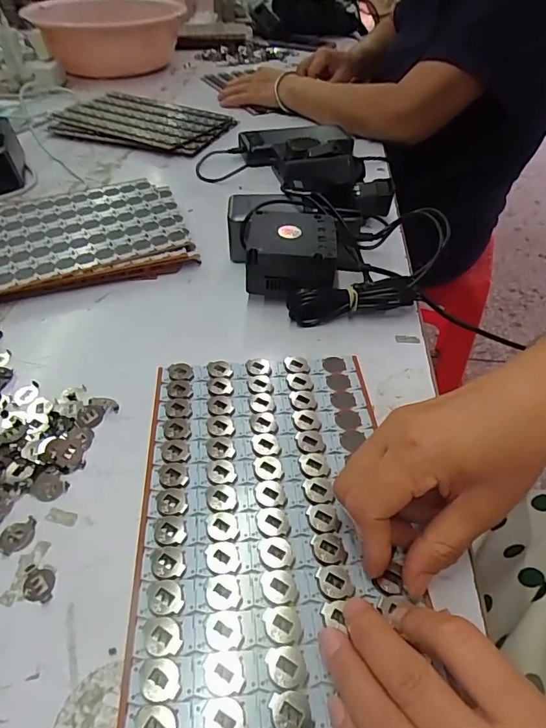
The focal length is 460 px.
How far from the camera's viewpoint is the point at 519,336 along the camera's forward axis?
1463 mm

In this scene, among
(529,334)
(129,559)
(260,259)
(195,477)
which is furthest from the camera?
(529,334)

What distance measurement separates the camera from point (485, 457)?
22.2cm

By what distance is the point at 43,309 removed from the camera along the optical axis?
1.362 feet

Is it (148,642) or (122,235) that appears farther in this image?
(122,235)

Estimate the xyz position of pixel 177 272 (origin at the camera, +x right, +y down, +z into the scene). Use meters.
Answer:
(-0.094, -0.090, 0.449)

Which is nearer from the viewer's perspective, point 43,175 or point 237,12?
point 43,175

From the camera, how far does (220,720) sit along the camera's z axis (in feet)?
0.67

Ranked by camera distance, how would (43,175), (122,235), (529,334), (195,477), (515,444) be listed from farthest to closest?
(529,334)
(43,175)
(122,235)
(195,477)
(515,444)

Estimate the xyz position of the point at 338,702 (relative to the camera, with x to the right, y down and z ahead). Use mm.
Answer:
(29, 151, 204)

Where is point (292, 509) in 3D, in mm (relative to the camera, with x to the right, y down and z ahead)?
(12, 88, 278)

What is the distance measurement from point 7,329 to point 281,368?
0.24m

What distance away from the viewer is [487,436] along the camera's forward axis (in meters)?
0.22

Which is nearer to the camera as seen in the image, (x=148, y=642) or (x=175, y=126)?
(x=148, y=642)

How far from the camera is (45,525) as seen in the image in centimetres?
27.3

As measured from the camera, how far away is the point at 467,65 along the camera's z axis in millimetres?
609

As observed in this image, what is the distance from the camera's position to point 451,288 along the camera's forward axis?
0.99m

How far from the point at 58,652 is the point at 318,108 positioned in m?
0.78

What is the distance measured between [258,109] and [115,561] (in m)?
0.79

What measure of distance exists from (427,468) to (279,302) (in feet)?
0.76

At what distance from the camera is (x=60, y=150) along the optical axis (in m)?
0.67

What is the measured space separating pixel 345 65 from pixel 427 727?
946 millimetres

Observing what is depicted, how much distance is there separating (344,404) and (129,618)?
191mm
